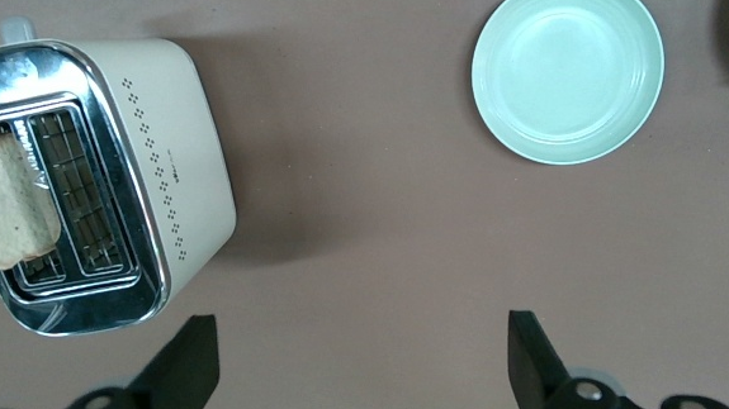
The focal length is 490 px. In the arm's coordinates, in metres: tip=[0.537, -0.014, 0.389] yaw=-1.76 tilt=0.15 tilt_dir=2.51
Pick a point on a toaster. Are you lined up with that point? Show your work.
Toaster: pixel (109, 119)
Where the gripper would land: (409, 116)
Error right in the image ~ -0.227 m
Error up in the image ~ 0.033 m
Image right, in the arm's axes = (cos(yaw), sin(yaw)) = (cos(-1.76), sin(-1.76)) = (-0.188, -0.982)
Image up, in the arm's axes = (-sin(yaw), cos(yaw)) = (0.982, -0.188)
Move = error right * image right + error up * image up = -0.227 * (-0.188, -0.982) + 0.033 * (0.982, -0.188) = (0.075, 0.217) m
New position = tip + move = (0.537, -0.014) + (0.075, 0.217) = (0.612, 0.203) m
Length of the move = sqrt(0.075**2 + 0.217**2) = 0.230 m
Lined up (within 0.02 m)? 0.230 >= 0.02, so no
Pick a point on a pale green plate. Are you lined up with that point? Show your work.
Pale green plate: pixel (568, 53)
Where the gripper would land: (409, 116)
Error right in the image ~ 0.171 m
Error up in the image ~ 0.066 m
Image right, in the arm's axes = (cos(yaw), sin(yaw)) = (cos(-1.76), sin(-1.76)) = (-0.188, -0.982)
Image up, in the arm's axes = (-sin(yaw), cos(yaw)) = (0.982, -0.188)
Move = error right * image right + error up * image up = 0.171 * (-0.188, -0.982) + 0.066 * (0.982, -0.188) = (0.033, -0.180) m
New position = tip + move = (0.537, -0.014) + (0.033, -0.180) = (0.570, -0.194) m
Length of the move = sqrt(0.033**2 + (-0.180)**2) = 0.183 m
Lined up (within 0.02 m)? 0.183 >= 0.02, so no
